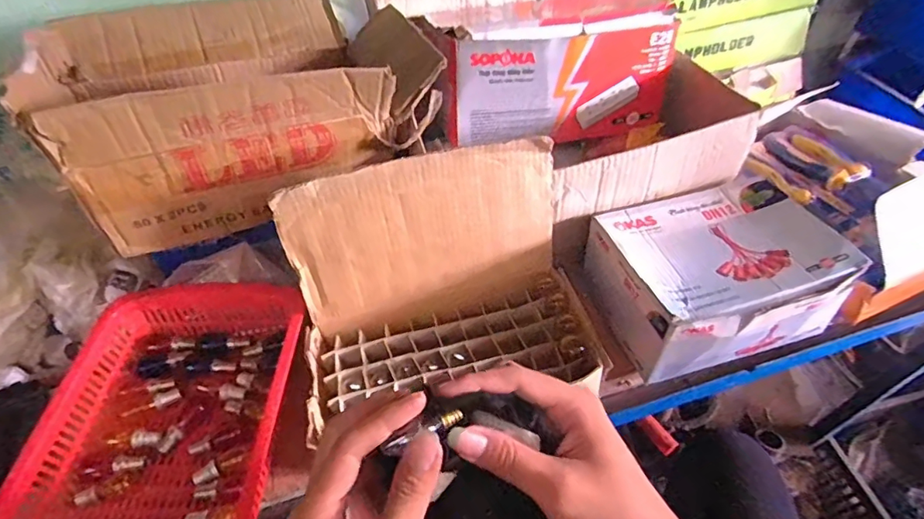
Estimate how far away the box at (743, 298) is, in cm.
50.4
